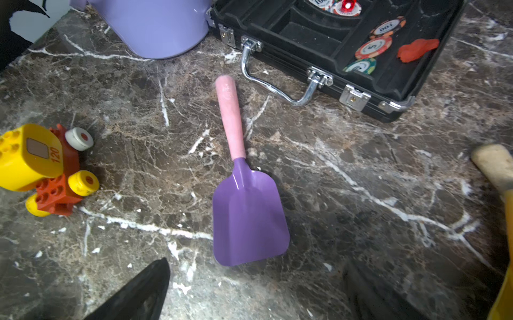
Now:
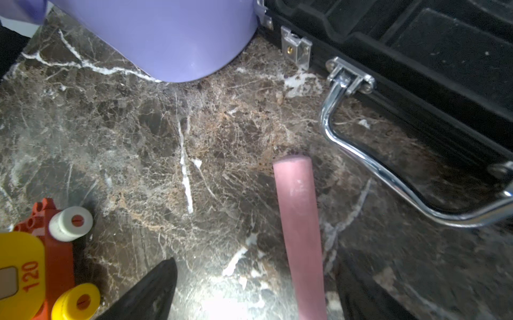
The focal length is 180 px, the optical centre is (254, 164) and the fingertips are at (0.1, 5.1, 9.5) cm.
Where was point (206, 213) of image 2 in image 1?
[177, 125]
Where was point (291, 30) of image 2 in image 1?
[223, 25]
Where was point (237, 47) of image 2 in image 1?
[195, 38]
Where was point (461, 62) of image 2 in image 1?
[305, 42]
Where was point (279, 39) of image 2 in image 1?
[219, 32]
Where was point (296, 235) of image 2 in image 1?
[226, 109]
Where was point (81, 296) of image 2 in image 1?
[87, 176]
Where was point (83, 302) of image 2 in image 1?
[89, 179]
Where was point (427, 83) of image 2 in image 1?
[280, 41]
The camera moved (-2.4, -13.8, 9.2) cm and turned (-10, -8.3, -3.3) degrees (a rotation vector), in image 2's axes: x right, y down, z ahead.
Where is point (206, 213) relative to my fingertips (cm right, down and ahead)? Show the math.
Same point in image 1: (177, 125)
Lens distortion: small
Corrected for the turn = (177, 125) rotated by (10, 8.3, 3.3) degrees = (206, 90)
Shift in y = 90 − 213 = -123 px
Pixels from centre = 90 − 164 = -74 px
Depth = (focal length × move down − pixels from centre × move ahead) ÷ shift = (180 × (-13.8) − (-74) × 9.2) ÷ (-123) = (-2484 − (-680.8)) ÷ (-123) = -1803.2 ÷ (-123) = 14.7 cm
Right of the camera ≈ -3.9 cm
Down from the camera ≈ 3.8 cm
Offset = (right, down, depth) − fingertips = (-3.9, 3.8, 14.7) − (0.1, 5.1, 9.5) = (-4.0, -1.3, 5.2) cm
Would closing now pinch that exact spot? no
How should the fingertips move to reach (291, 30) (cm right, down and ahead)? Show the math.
Same point in image 1: (223, 25)
Lens distortion: small, but non-square pixels can throw off triangulation
Depth ≈ 13.1 cm
Right of the camera ≈ 2.7 cm
Down from the camera ≈ -9.2 cm
Offset = (right, down, depth) − fingertips = (2.7, -9.2, 13.1) − (0.1, 5.1, 9.5) = (2.6, -14.3, 3.6) cm
Would closing now pinch that exact spot? no
